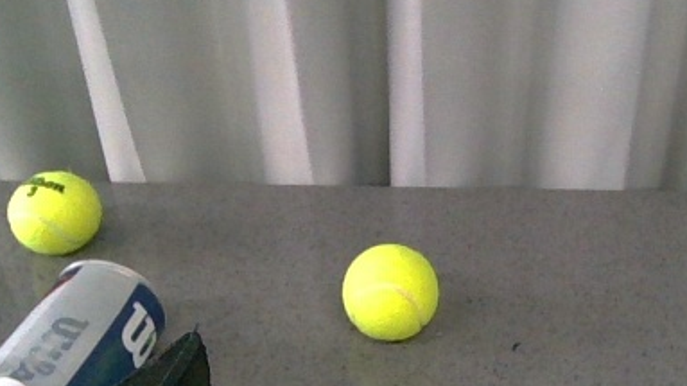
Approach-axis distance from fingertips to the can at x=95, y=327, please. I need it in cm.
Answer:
25.0 centimetres
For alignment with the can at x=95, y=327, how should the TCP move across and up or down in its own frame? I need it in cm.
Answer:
left by 21.1 centimetres and down by 20.9 centimetres
